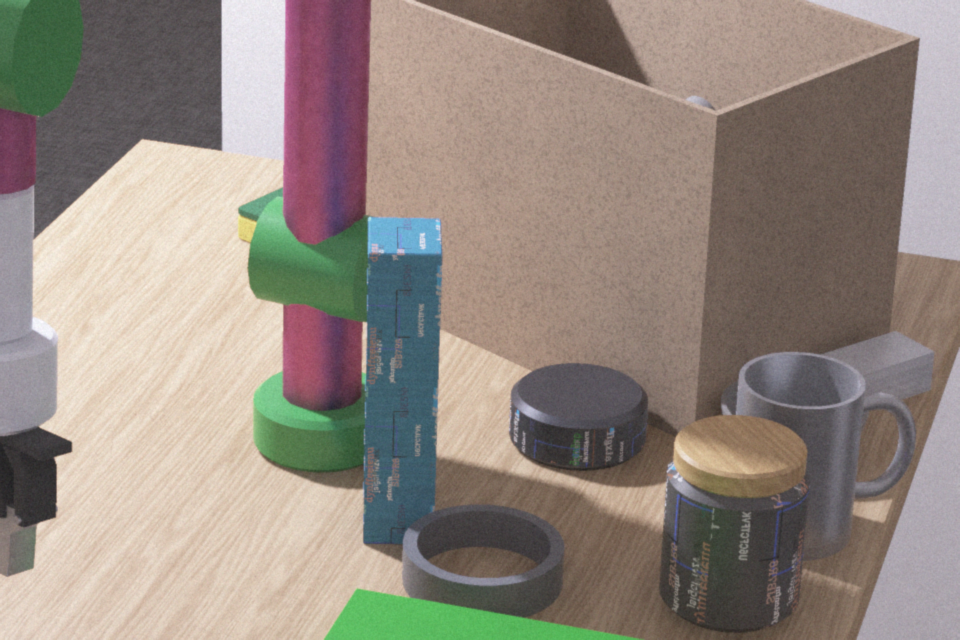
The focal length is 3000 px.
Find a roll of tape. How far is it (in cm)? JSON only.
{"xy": [490, 534], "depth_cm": 173.6}
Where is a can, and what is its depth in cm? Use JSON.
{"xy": [578, 416], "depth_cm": 181.6}
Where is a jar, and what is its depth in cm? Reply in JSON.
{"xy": [734, 523], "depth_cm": 162.7}
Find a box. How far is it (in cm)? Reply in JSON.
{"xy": [401, 375], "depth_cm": 169.1}
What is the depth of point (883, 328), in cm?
198.1
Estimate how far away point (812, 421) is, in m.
1.70
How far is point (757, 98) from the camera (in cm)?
179.4
